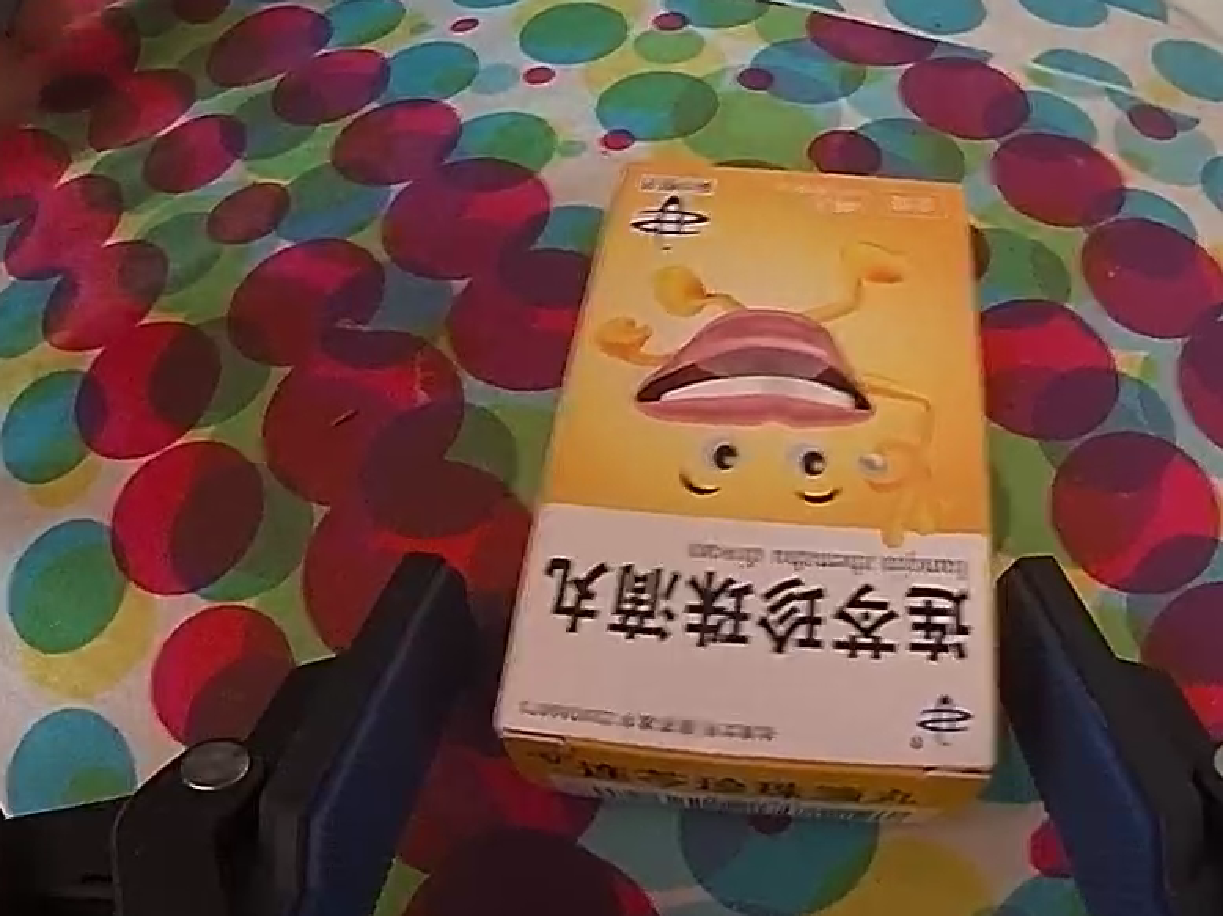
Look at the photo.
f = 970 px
To grasp the yellow medicine box @ x=750, y=613, what opening width is needed?
A. 0.24 m B. 0.05 m C. 0.02 m D. 0.11 m
Answer:
B.
